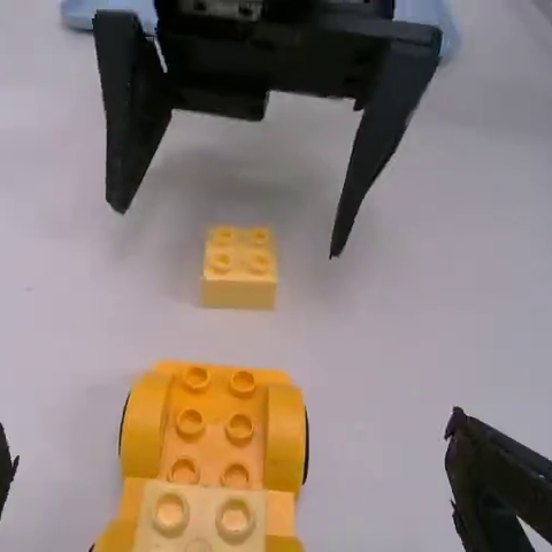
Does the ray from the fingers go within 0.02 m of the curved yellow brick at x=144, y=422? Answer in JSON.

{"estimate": false}

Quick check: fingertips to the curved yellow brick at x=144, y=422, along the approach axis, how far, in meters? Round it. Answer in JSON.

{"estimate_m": 0.03}

